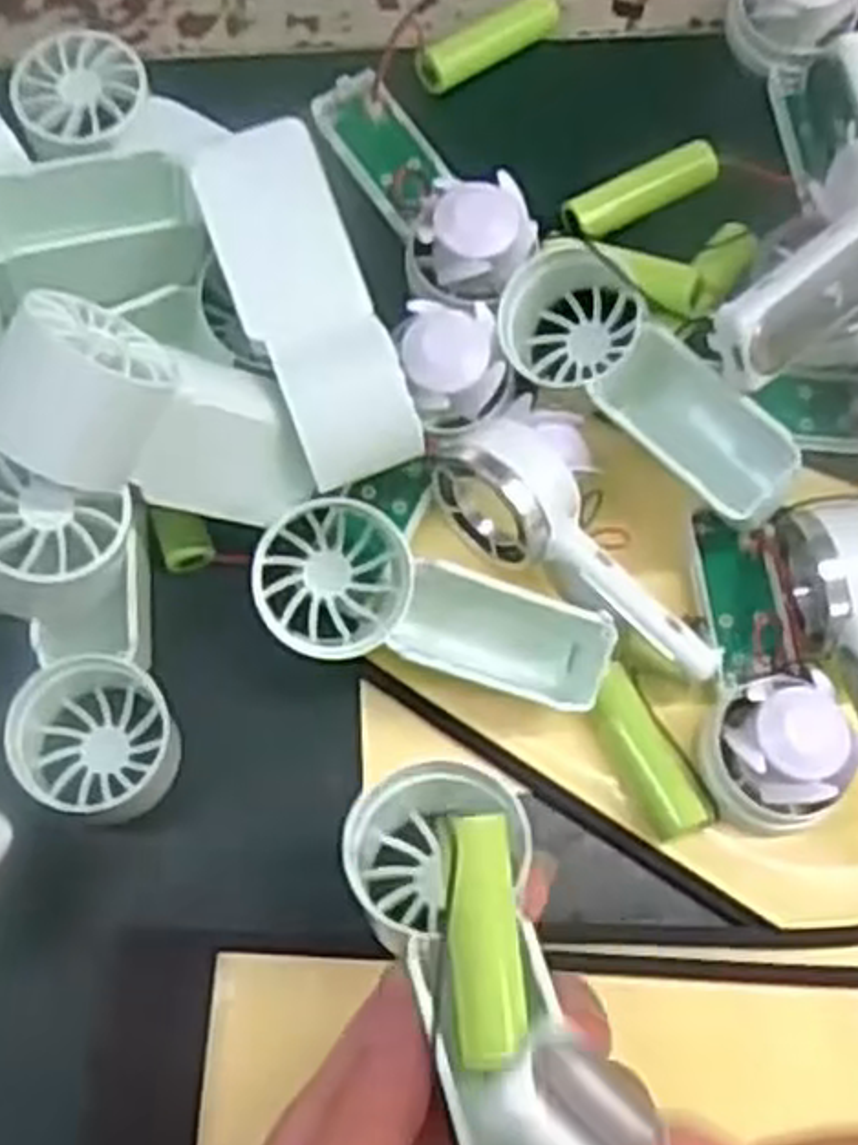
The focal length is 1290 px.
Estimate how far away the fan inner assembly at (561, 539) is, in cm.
35.4
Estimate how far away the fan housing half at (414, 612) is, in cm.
35.8
